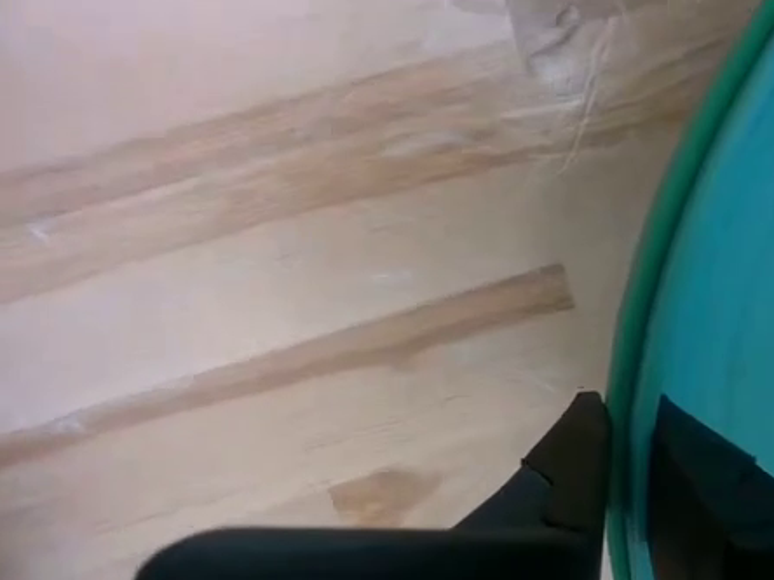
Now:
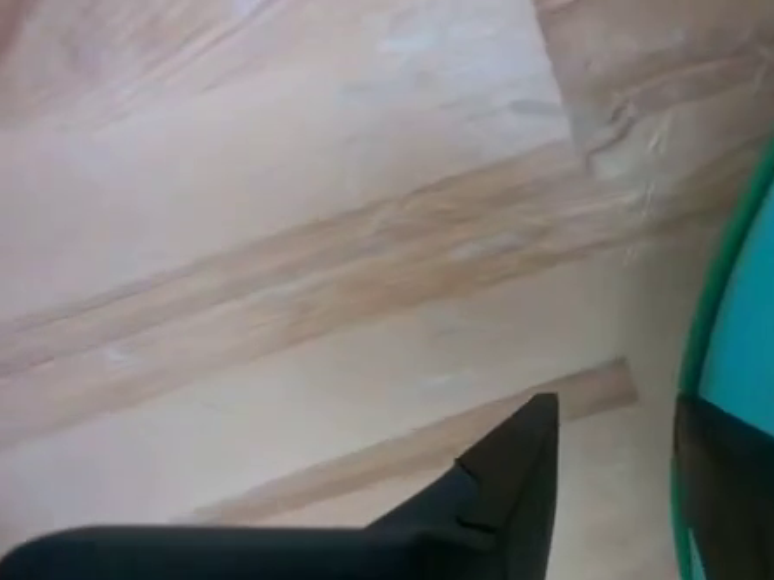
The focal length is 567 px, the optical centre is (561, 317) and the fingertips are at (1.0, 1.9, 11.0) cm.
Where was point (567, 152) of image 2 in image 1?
[509, 52]
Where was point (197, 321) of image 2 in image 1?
[130, 204]
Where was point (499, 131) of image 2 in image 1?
[441, 26]
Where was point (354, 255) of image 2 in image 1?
[289, 145]
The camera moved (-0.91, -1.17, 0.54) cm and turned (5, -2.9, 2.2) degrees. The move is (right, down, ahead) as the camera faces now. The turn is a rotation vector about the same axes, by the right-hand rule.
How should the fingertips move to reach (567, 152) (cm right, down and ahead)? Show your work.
Same point in image 1: (509, 52)
Lens distortion: small
Without the rotation = (509, 52) rotated by (-5, 2.9, -2.2) degrees = (530, 112)
Shift in y = 112 − 152 = -40 px
Pixels from centre = 112 − 317 = -205 px
Depth = (focal length × move down − pixels from centre × move ahead) ÷ shift = (567 × (-1.17) − (-205) × 0.54) ÷ (-40) = (-663.39 − (-110.7)) ÷ (-40) = -552.69 ÷ (-40) = 13.8 cm
Right of the camera = (x − centre x) × depth ÷ focal length = (567 − 561) × 13.8 ÷ 567 = 0.1 cm
Down from the camera = (y − centre y) × depth ÷ focal length = (152 − 317) × 13.8 ÷ 567 = -4.0 cm
Offset = (right, down, depth) − fingertips = (0.1, -4.0, 13.8) − (1.0, 1.9, 11.0) = (-0.9, -5.9, 2.8) cm
If I closed now, would that point be between the fingertips? no
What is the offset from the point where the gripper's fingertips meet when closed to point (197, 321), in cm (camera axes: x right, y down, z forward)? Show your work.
Same point in image 1: (130, 204)
Lens distortion: small
Without the rotation = (130, 204) rotated by (-5, 2.9, -2.2) degrees = (175, 273)
Shift in y = 273 − 321 = -48 px
Pixels from centre = 273 − 317 = -44 px
Depth = (focal length × move down − pixels from centre × move ahead) ÷ shift = (567 × (-1.17) − (-44) × 0.54) ÷ (-48) = (-663.39 − (-23.76)) ÷ (-48) = -639.63 ÷ (-48) = 13.3 cm
Right of the camera = (x − centre x) × depth ÷ focal length = (197 − 561) × 13.3 ÷ 567 = -8.5 cm
Down from the camera = (y − centre y) × depth ÷ focal length = (321 − 317) × 13.3 ÷ 567 = 0.1 cm
Offset = (right, down, depth) − fingertips = (-8.5, 0.1, 13.3) − (1.0, 1.9, 11.0) = (-9.5, -1.8, 2.3) cm
If I closed now, would that point be between the fingertips? no
